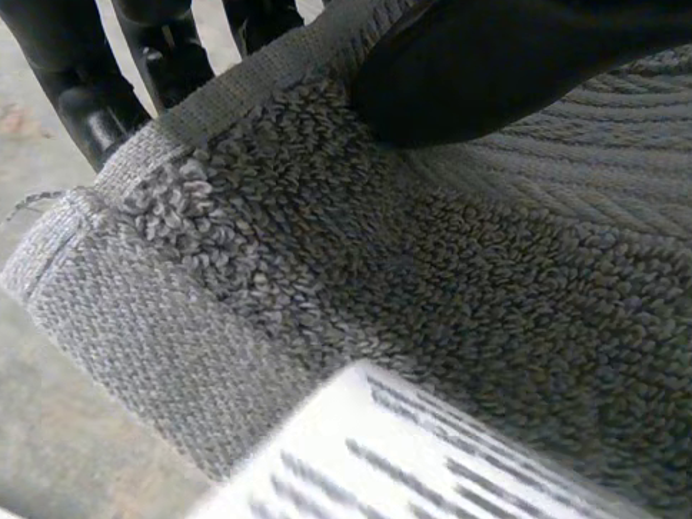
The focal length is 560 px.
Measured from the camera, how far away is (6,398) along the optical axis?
0.517 metres

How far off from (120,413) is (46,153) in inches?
10.30

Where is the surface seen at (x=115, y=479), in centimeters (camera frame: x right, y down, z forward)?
(-22.2, 21.2, 53.7)

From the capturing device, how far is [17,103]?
518 mm

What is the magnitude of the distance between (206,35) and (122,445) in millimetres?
415

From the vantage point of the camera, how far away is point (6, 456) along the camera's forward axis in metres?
0.518

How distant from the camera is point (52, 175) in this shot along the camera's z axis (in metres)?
0.524

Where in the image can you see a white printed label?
[435, 486]

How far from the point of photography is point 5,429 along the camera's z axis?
1.697 ft

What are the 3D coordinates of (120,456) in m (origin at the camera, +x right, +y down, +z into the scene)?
(-0.217, 0.190, 0.537)

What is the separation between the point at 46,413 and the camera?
52.4cm

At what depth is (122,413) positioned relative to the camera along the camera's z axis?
0.540 m

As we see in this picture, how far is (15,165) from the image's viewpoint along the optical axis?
518 mm
